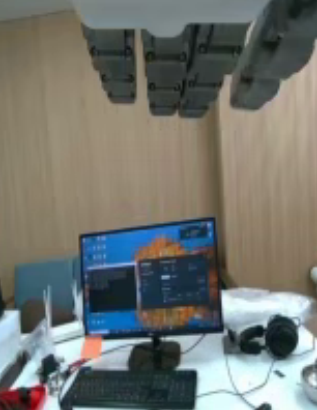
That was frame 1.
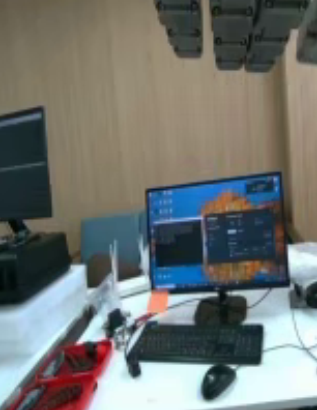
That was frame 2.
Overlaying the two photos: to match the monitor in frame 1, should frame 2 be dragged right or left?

Left

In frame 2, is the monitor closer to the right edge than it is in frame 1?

Yes

